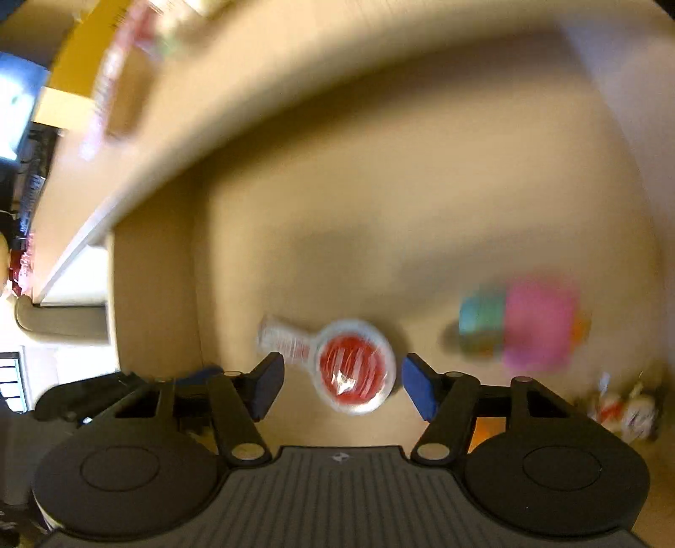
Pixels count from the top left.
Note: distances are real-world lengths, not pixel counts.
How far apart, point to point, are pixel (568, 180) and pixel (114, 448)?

Looks like 9.8 inches.

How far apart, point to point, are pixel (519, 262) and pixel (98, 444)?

Looks like 8.7 inches.

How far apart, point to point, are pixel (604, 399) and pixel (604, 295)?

Looks like 2.7 inches.

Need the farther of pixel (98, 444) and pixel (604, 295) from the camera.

It's pixel (604, 295).

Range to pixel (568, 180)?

Close to 6.3 inches.

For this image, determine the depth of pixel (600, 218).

Roughly 6.0 inches from the viewpoint.

